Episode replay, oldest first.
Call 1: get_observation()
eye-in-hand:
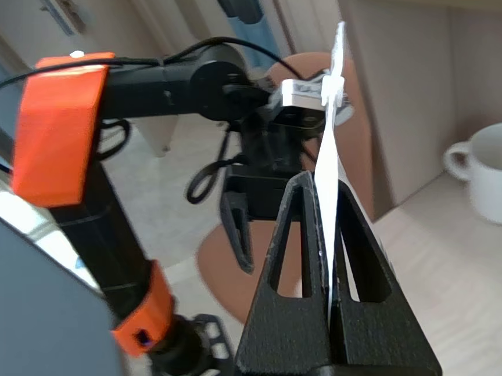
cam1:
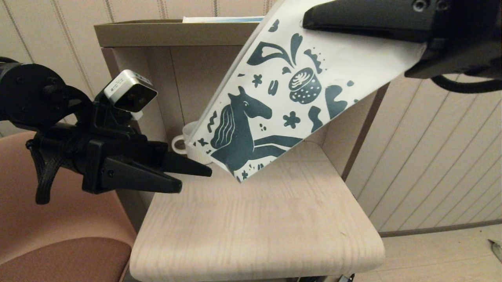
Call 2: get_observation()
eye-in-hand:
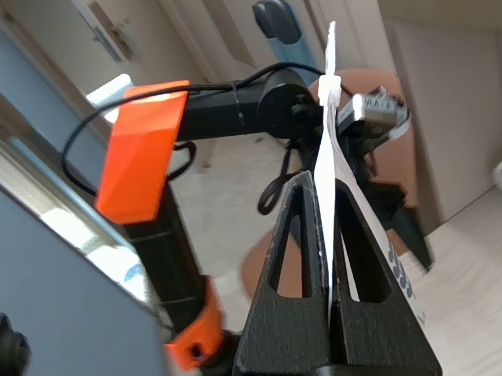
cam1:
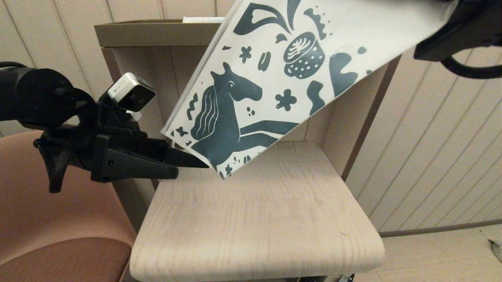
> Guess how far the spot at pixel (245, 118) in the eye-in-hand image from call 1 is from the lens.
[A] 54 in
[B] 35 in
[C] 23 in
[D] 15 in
D
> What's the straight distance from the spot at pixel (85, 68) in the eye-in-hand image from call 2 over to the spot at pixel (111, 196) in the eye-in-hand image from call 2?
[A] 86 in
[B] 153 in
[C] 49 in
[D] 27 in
A
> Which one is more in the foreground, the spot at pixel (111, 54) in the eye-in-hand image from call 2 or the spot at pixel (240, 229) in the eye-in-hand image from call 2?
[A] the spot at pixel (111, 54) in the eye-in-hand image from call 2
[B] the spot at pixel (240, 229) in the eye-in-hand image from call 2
B
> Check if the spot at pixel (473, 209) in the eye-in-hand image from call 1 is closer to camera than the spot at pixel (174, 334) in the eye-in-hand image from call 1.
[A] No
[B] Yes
B
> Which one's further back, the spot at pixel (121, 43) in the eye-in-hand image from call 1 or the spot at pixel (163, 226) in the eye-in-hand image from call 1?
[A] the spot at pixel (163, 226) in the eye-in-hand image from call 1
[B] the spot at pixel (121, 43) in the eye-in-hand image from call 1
B
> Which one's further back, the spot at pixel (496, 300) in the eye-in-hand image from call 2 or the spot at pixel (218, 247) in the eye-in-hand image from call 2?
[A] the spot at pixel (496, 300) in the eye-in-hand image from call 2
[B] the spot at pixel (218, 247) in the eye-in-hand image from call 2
B
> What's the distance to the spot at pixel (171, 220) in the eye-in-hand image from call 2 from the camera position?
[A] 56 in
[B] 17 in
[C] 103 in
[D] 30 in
B
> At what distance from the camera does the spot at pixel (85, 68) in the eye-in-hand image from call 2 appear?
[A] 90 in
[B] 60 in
A
